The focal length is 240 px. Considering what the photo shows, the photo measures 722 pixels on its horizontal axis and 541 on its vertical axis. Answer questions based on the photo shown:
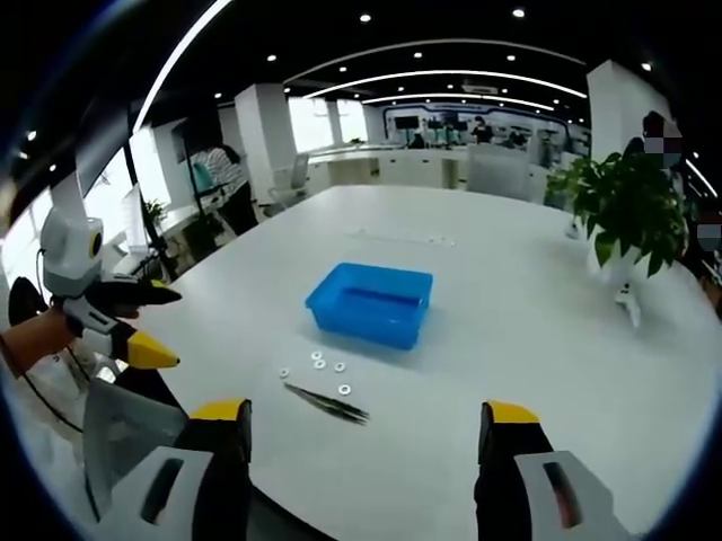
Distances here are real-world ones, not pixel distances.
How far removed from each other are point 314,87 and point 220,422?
484.0cm

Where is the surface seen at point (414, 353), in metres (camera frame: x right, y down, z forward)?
(0.067, 0.091, 0.308)

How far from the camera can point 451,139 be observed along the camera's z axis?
361.8 centimetres

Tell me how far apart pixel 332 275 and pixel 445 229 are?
37.3 centimetres

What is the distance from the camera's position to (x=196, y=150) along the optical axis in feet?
3.69

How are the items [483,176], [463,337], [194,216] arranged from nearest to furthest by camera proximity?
[463,337], [483,176], [194,216]

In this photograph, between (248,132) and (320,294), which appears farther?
(248,132)

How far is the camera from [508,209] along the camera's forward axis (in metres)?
0.73

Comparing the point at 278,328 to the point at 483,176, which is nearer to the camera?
the point at 278,328

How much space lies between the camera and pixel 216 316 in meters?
0.42

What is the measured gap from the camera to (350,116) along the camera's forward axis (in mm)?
4375

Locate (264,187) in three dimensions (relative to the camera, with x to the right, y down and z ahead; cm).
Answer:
(-154.3, -152.3, 322.8)

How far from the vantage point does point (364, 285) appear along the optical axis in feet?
1.36

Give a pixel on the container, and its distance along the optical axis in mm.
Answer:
(371, 302), 398 mm

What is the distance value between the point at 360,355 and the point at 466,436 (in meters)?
0.18

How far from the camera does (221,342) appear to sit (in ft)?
1.18

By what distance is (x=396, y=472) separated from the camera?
0.604ft

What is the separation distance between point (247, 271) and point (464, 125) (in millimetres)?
4632
